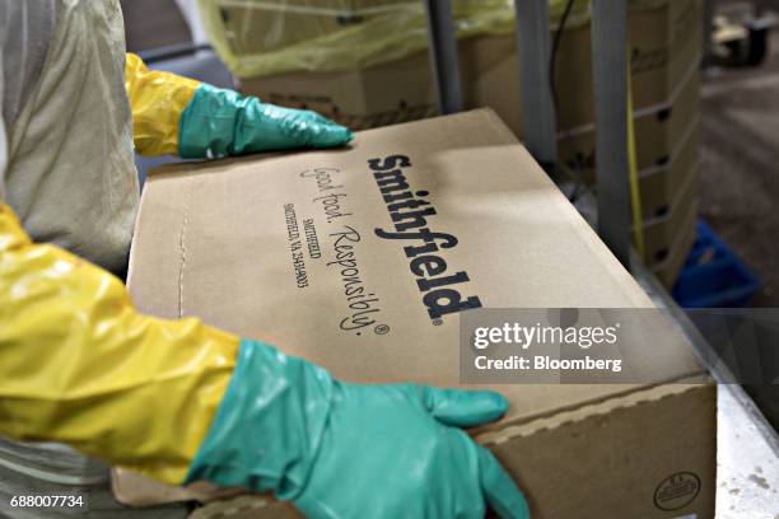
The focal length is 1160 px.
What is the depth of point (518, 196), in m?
2.097
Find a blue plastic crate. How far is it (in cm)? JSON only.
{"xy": [714, 275], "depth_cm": 362.2}
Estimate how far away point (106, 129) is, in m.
2.019
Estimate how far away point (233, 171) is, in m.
2.327
